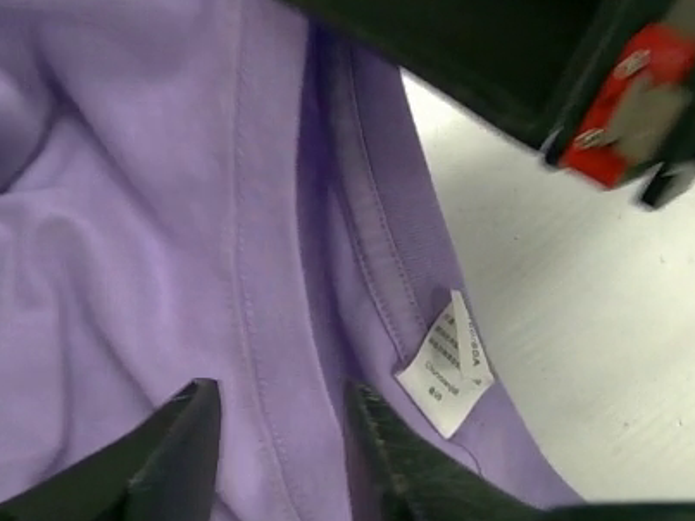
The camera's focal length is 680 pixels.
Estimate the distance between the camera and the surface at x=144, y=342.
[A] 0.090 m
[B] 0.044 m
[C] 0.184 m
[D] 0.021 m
C
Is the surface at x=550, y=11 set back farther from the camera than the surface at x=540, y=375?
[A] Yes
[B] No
B
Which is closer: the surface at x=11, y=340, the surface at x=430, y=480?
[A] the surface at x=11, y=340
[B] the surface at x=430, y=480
B
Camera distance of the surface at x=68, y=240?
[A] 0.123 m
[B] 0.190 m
B
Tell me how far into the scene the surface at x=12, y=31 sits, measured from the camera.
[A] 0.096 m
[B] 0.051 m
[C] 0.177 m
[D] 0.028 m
C
